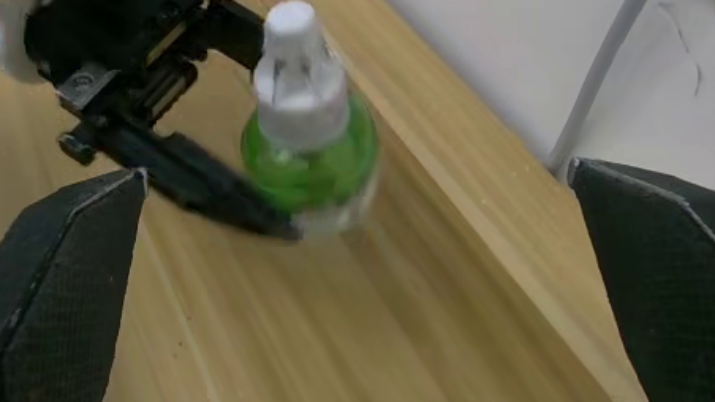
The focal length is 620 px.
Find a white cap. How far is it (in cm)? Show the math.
Position in the image: (299, 79)
Edge pixels: (290, 1), (308, 151)
Span in the image = √((308 − 290)² + (151 − 1)²) = 151 px
True span ≈ 4.7 cm
Distance from the camera = focal length × true span / span in the image = 620 × 4.7 / 151 = 19.3 cm
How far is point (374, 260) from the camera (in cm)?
28.1
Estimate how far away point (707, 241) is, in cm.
6.9
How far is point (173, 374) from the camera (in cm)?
24.7
